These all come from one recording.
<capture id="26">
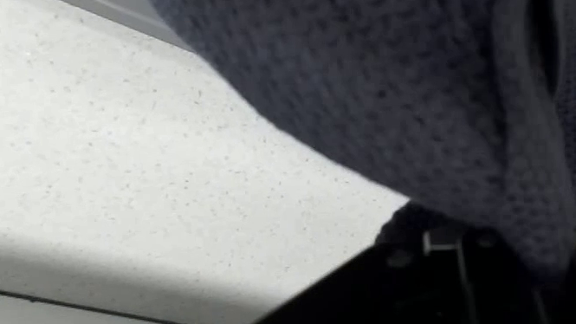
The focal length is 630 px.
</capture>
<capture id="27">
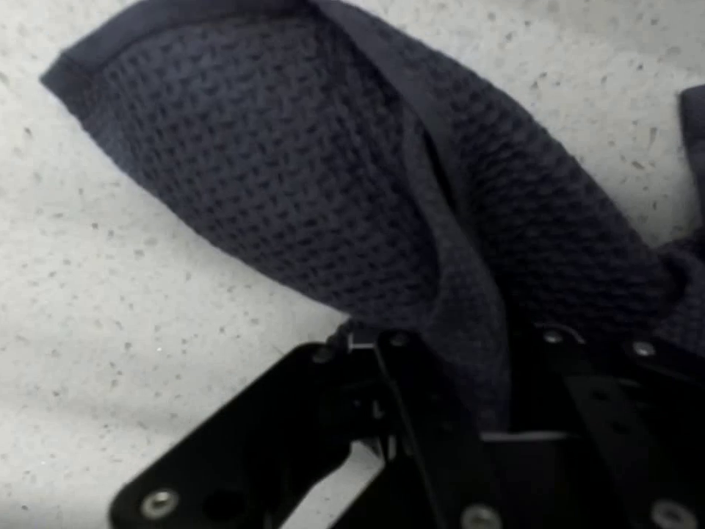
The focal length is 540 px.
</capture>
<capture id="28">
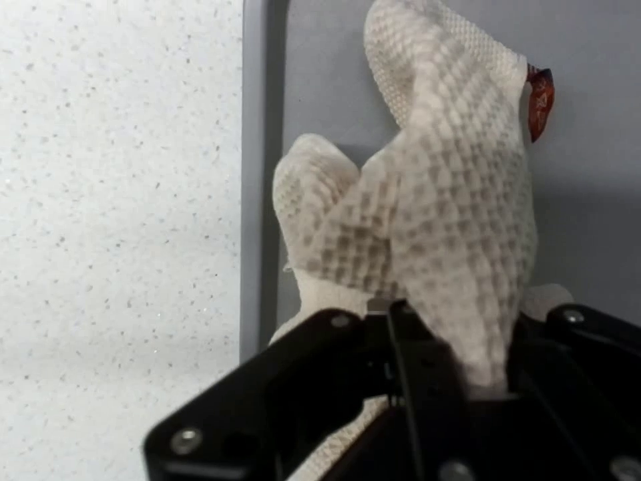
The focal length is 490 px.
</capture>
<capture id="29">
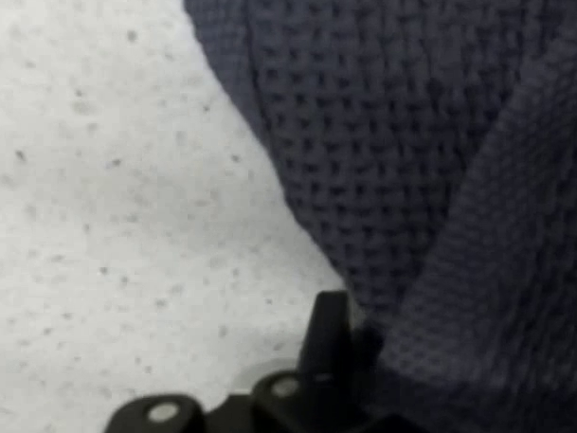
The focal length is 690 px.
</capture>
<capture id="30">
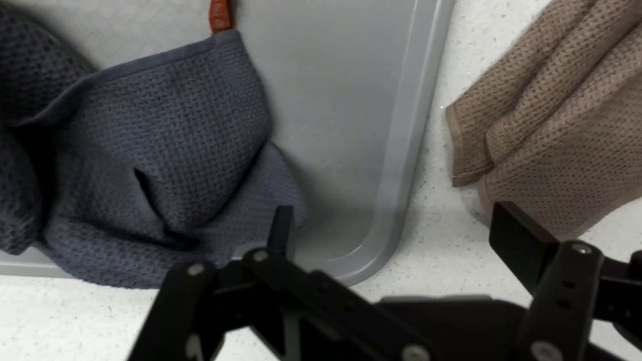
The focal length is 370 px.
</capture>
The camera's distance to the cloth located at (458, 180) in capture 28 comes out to 0.125 meters.
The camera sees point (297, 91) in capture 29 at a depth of 0.135 meters.
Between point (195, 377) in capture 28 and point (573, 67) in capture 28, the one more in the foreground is point (573, 67) in capture 28.
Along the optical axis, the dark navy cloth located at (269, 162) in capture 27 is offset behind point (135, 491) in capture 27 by 0.051 meters.
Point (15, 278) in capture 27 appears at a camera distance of 0.172 meters.
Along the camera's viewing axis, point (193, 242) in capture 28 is 0.287 meters out.
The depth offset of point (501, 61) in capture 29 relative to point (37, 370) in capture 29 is -0.060 meters.
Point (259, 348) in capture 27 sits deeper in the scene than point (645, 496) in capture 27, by 0.112 meters.
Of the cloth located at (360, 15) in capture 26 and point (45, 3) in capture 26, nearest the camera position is the cloth located at (360, 15) in capture 26.
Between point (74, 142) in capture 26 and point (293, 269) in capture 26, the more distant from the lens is point (293, 269) in capture 26.
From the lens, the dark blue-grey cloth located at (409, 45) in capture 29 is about 0.130 meters away.
